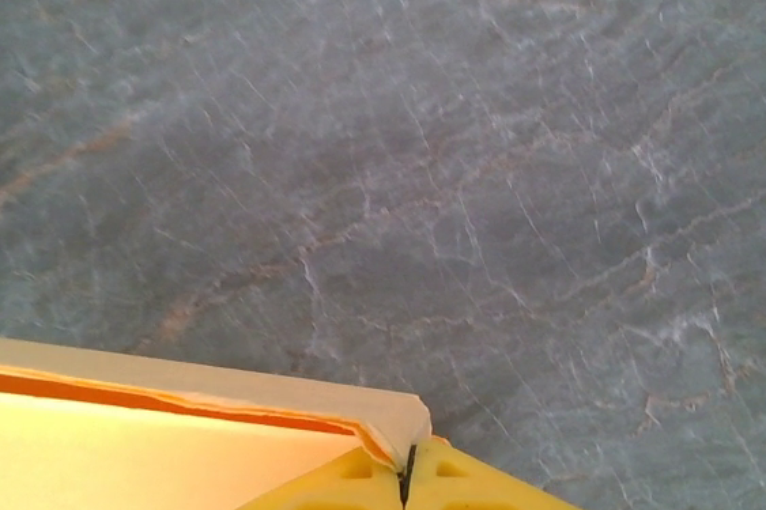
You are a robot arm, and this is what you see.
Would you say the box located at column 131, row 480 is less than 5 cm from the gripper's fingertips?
no
